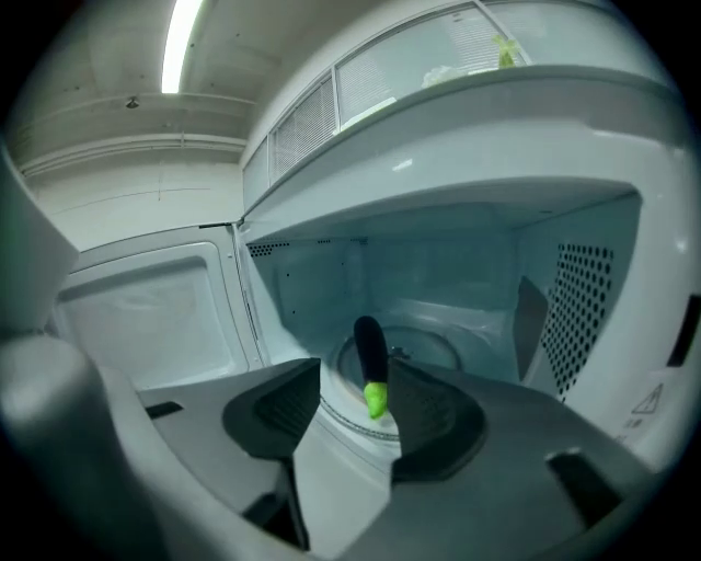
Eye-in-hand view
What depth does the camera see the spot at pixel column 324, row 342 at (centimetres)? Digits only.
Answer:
27.2
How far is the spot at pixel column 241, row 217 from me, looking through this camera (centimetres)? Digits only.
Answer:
17.8
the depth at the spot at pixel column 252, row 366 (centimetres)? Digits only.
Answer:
20.8
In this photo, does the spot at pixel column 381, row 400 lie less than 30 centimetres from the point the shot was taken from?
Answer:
Yes
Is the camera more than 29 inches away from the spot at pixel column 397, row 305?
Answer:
No
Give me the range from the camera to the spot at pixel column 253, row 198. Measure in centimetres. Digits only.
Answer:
192.6
